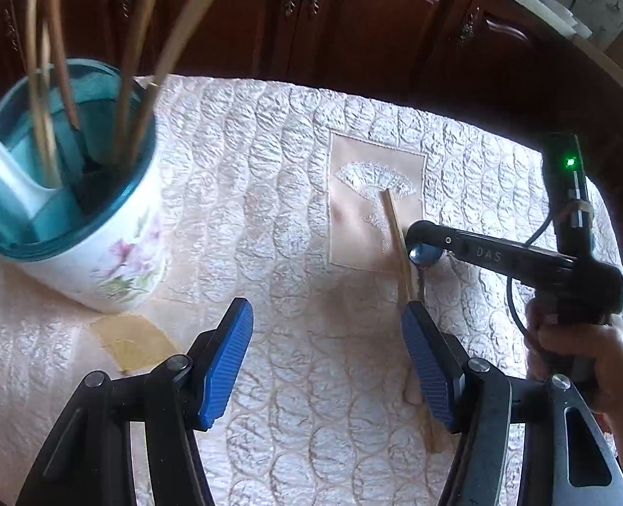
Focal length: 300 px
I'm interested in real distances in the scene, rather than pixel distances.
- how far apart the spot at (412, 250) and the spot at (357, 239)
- Approximately 4.9 cm.
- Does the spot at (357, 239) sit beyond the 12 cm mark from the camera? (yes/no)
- Yes.
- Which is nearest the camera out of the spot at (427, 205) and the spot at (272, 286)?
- The spot at (272, 286).
